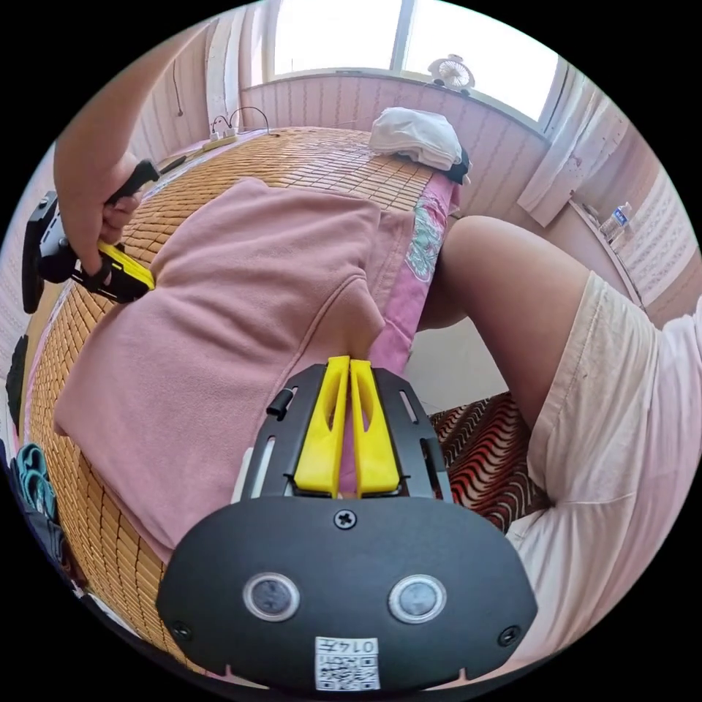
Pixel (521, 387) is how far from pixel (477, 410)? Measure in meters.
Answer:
Looks like 0.201 m.
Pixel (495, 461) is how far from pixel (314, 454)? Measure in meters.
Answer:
Looks like 0.314 m.
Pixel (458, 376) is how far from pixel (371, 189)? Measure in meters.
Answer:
Looks like 0.940 m.
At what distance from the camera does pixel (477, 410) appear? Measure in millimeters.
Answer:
412 mm or so.
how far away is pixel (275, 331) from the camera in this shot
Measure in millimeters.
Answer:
Its depth is about 178 mm.
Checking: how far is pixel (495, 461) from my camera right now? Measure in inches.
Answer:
Looks like 9.7 in.
